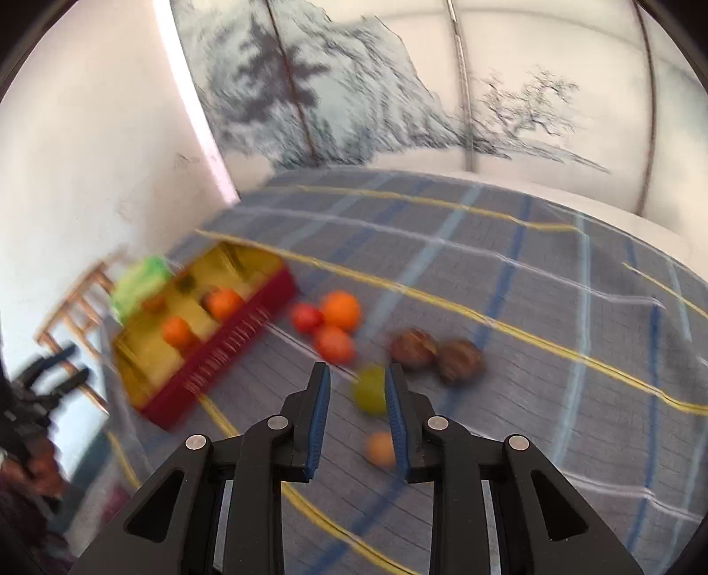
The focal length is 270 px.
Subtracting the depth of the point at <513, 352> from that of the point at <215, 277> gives 18.2 cm.
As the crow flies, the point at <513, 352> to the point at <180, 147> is 130.5 cm.
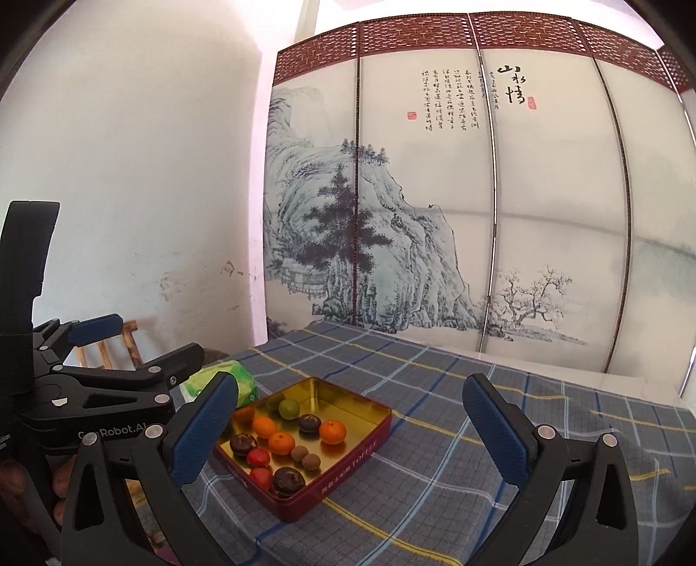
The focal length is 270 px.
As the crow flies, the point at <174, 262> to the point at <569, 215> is 144.9 cm.
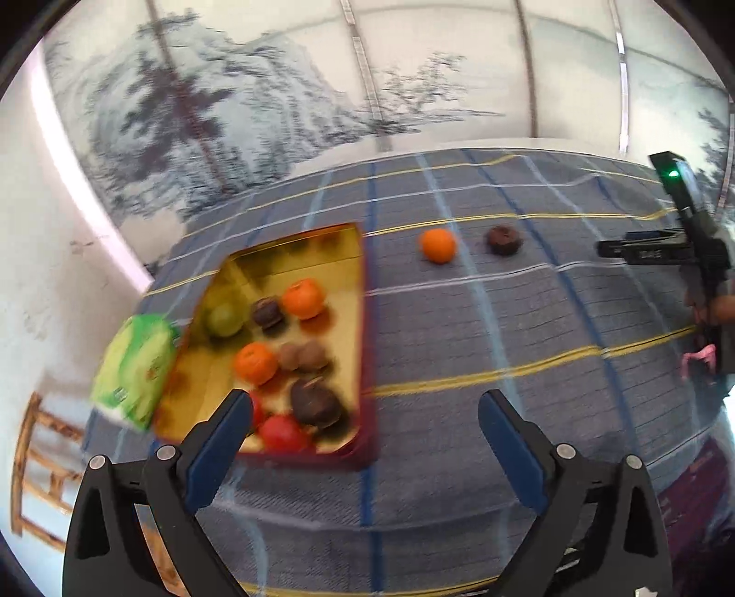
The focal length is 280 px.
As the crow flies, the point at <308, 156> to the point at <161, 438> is 78.1 cm.
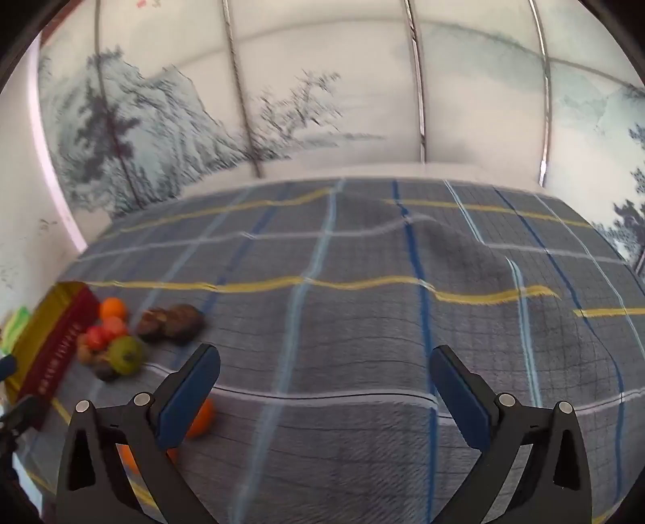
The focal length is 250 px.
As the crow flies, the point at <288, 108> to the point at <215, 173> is 32.6 cm.
